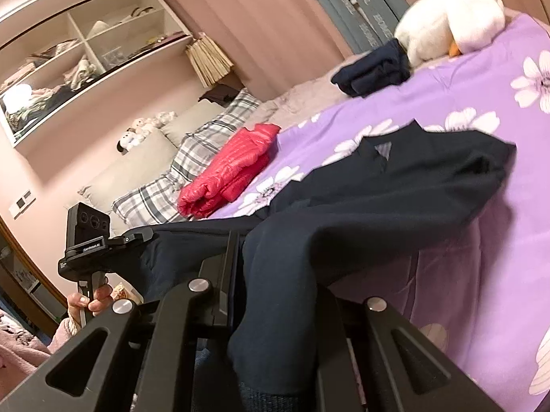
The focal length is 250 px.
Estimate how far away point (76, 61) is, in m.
1.39
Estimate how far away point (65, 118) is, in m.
1.35
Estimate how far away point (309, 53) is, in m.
1.46
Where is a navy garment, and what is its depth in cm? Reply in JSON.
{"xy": [384, 66], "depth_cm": 61.4}
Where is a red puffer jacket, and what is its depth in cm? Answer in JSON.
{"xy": [242, 158], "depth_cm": 102.4}
